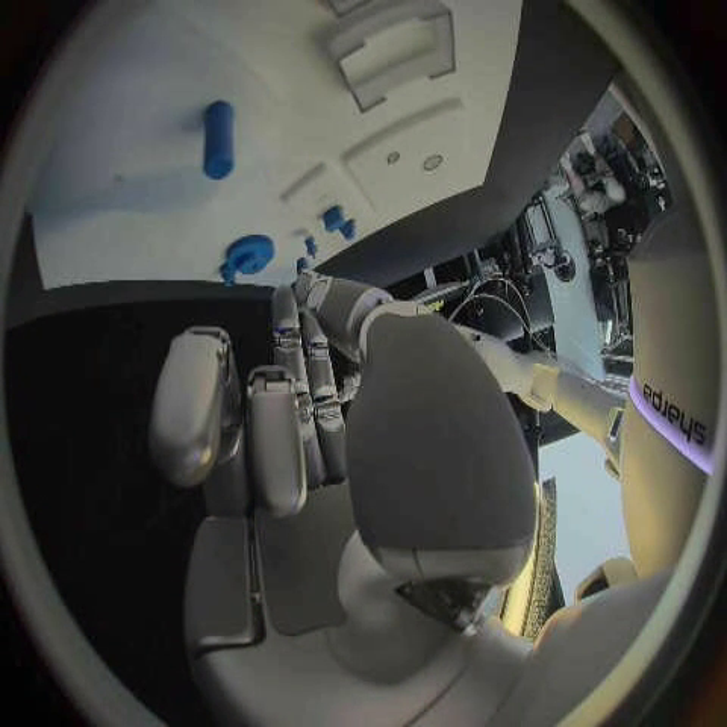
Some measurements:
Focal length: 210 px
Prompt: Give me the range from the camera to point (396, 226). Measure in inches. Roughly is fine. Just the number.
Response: 12

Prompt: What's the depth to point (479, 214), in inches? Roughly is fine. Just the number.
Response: 13

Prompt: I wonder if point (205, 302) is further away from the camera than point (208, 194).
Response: yes

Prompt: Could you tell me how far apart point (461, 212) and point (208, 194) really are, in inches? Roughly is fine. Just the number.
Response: 15

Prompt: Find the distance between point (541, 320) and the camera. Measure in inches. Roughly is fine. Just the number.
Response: 44

